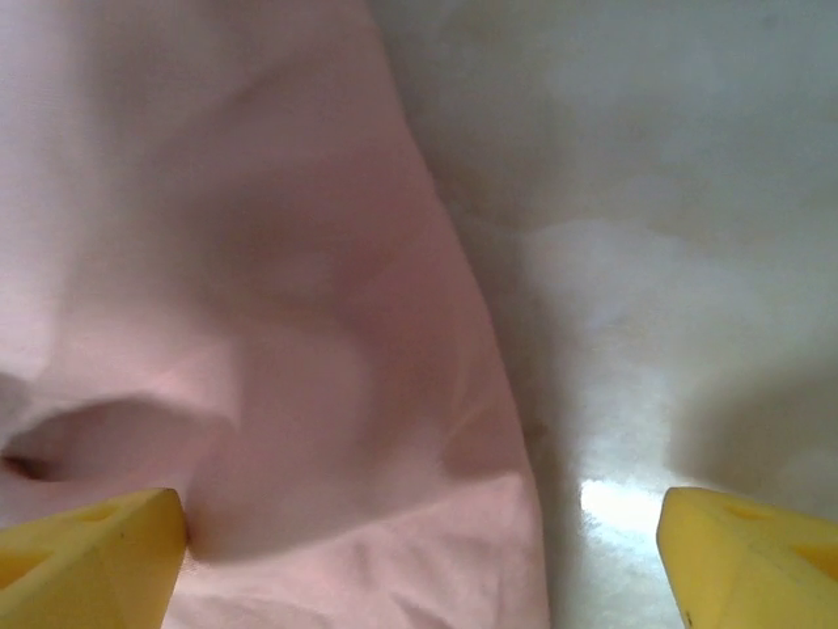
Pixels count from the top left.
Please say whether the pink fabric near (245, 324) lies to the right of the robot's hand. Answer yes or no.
No.

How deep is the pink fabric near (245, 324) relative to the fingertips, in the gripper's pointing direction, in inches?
About 1.4 inches.

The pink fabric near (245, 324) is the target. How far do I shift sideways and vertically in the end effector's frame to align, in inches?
Left: 1.6 inches; up: 0.8 inches.

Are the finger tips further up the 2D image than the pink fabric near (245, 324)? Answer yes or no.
No.

